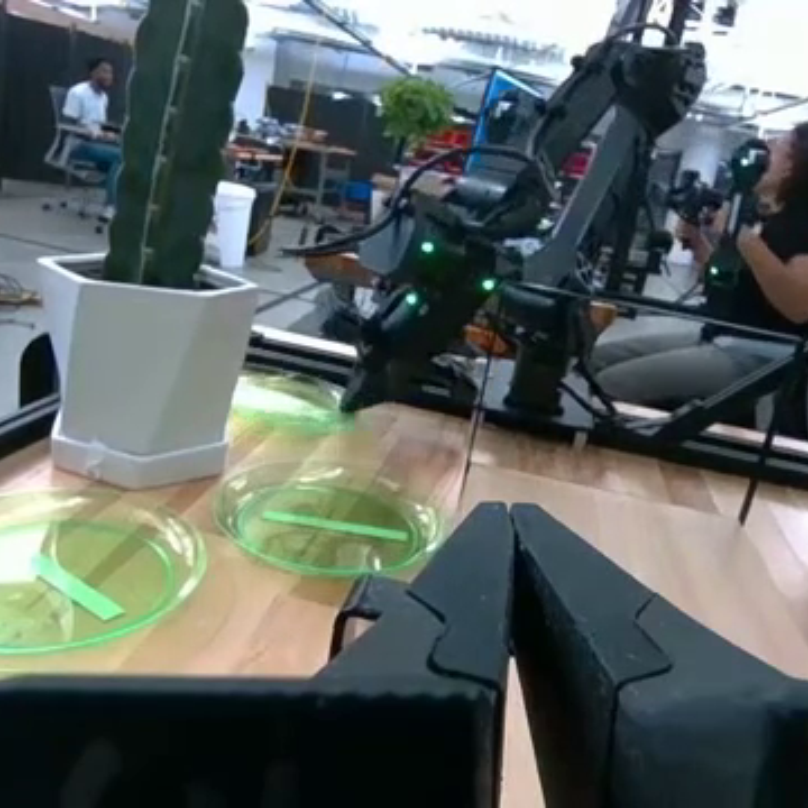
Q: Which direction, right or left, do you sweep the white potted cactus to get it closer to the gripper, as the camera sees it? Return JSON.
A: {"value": "right"}
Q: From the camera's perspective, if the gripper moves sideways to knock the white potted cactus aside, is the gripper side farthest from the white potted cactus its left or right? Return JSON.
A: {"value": "right"}
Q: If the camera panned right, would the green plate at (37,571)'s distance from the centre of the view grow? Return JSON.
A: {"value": "yes"}
